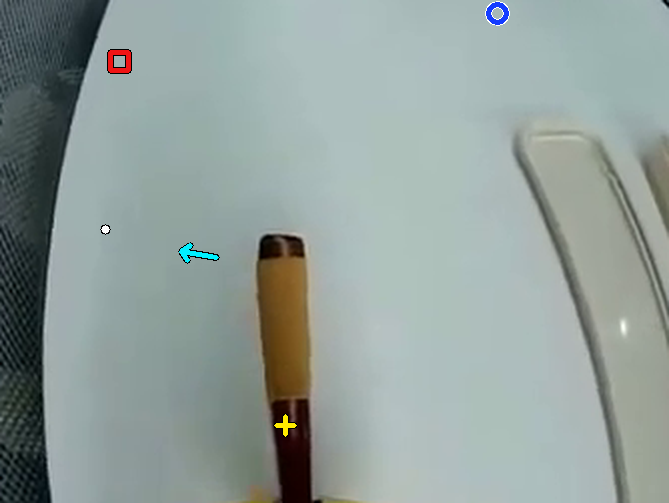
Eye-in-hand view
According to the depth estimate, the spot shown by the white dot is 14.6 centimetres from the camera.
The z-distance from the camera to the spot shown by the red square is 18.6 centimetres.
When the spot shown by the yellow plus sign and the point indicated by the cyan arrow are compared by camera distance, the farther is the point indicated by the cyan arrow.
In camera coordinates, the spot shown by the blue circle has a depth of 22.8 centimetres.
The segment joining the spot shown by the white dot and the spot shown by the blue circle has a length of 25.6 centimetres.
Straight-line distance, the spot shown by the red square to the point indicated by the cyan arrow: 12.4 centimetres.
